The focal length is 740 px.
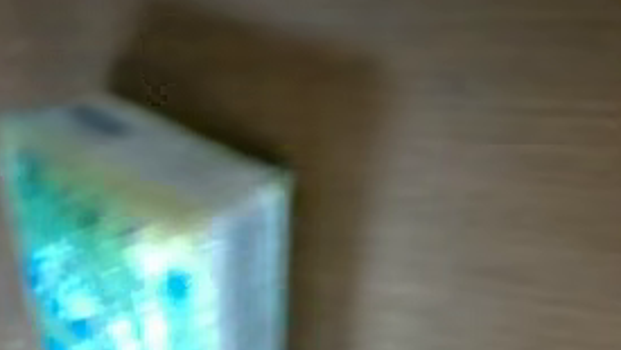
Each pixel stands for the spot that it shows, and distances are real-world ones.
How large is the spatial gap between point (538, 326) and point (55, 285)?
3.74 inches

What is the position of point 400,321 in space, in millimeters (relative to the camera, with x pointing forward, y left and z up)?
(148, -18, -30)

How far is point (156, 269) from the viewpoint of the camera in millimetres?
134

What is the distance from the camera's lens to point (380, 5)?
0.397ft

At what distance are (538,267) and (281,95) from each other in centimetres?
5.6

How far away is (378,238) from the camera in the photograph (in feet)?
0.47

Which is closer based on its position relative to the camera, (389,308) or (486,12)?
(486,12)

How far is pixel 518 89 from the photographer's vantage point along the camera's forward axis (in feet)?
0.37

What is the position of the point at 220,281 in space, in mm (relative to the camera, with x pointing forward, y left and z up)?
(137, 16, -19)

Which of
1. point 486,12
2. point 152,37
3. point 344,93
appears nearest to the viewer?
point 486,12

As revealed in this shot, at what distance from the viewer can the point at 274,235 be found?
150 mm

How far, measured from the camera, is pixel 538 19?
10.7 centimetres

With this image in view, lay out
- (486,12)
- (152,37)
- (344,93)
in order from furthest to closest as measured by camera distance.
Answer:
1. (152,37)
2. (344,93)
3. (486,12)

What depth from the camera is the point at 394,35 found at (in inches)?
4.80

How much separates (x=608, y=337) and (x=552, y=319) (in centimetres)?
1.1

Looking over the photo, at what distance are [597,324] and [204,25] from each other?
90 mm

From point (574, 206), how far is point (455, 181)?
0.071 ft

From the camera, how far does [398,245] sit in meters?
0.14

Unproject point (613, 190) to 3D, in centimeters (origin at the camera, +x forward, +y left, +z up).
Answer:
(11.0, -4.8, -0.2)

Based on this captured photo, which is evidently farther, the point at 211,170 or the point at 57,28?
the point at 57,28

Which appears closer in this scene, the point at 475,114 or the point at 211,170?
the point at 475,114

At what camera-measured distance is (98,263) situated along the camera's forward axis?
0.468 feet
